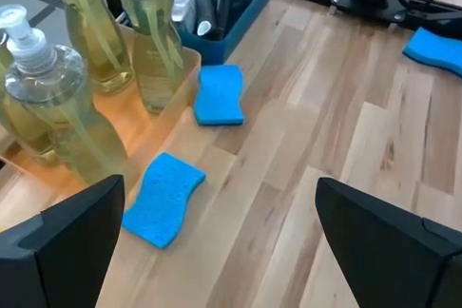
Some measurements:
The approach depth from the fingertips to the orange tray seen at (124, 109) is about 35.7 centimeters.
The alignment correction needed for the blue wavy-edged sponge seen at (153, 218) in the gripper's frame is 6.4 centimeters left and 15.6 centimeters down.
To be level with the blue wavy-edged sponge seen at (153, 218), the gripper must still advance 21.2 centimeters.
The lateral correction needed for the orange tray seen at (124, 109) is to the left.
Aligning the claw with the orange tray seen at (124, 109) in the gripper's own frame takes 12.5 centimeters left and 6.2 centimeters down.
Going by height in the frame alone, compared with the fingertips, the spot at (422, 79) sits higher.
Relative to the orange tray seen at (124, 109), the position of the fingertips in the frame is lower.
